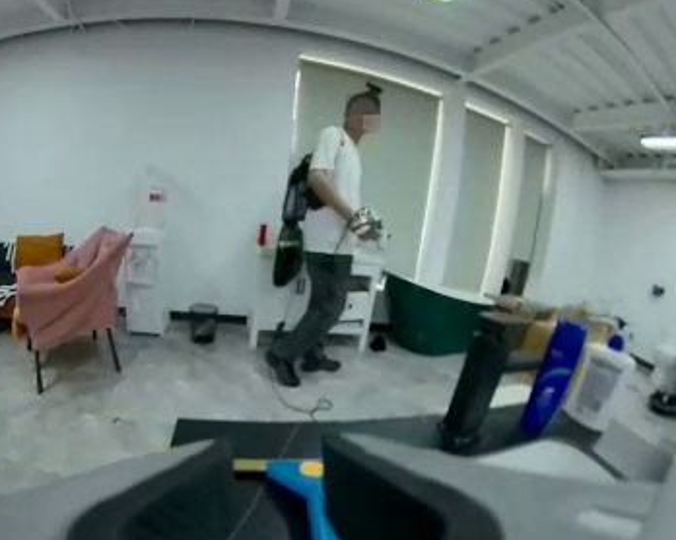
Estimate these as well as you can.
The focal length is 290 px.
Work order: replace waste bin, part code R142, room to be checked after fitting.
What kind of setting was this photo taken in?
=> It was taken indoors, in a bright room with white walls and a pale floor.
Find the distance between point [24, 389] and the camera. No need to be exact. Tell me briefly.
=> About 0.9 m.
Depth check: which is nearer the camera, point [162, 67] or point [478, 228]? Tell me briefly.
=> Point [162, 67] is closer to the camera.
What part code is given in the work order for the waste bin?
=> R142
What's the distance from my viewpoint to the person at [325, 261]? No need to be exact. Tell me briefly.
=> Around 1.6 m.
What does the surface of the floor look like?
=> The floor is pale grey with a mottled, marble-like look.
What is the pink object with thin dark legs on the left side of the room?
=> It is a pink chair.
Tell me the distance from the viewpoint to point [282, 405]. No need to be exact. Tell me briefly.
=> Depth: 1.5 m.
